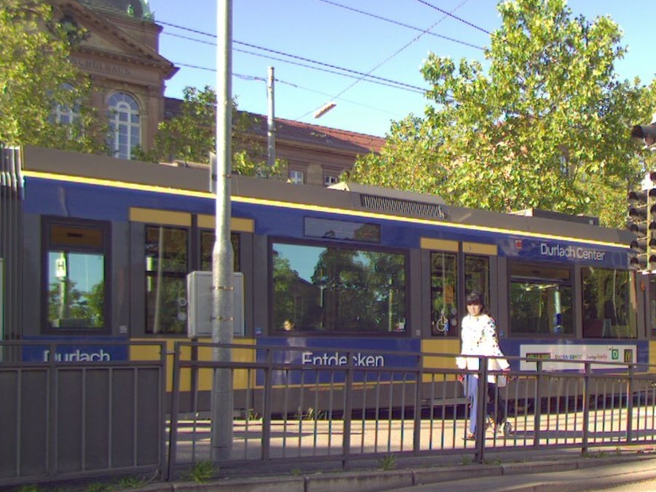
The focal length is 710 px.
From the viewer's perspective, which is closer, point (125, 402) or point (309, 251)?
point (125, 402)

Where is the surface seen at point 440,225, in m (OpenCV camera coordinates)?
(1.75, -0.29, 10.98)

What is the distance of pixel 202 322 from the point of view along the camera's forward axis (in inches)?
222

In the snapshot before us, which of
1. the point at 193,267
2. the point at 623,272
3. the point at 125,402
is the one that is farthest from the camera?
the point at 623,272

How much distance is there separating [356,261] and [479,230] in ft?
8.62

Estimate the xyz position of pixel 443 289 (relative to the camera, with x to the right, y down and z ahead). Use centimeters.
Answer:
(178, 64, 1087)

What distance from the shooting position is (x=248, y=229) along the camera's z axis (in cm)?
942

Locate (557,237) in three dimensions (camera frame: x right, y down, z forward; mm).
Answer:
(4010, -151, 12238)

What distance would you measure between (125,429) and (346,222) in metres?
5.73

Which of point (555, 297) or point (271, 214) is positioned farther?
point (555, 297)

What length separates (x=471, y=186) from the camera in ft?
84.9

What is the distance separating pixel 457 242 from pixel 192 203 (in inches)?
164

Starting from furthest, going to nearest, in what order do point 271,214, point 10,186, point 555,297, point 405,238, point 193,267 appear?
1. point 555,297
2. point 405,238
3. point 271,214
4. point 10,186
5. point 193,267

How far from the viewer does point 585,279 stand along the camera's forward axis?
13870 millimetres

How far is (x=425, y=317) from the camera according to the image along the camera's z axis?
34.7 ft

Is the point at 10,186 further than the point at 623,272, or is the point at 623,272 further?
the point at 623,272

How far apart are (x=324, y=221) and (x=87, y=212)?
3105mm

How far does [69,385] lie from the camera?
4.74 m

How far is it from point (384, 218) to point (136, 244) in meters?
3.78

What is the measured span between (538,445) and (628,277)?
7.30m

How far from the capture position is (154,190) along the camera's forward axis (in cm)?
888

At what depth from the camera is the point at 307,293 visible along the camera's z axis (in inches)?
496

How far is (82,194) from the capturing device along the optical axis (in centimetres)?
850
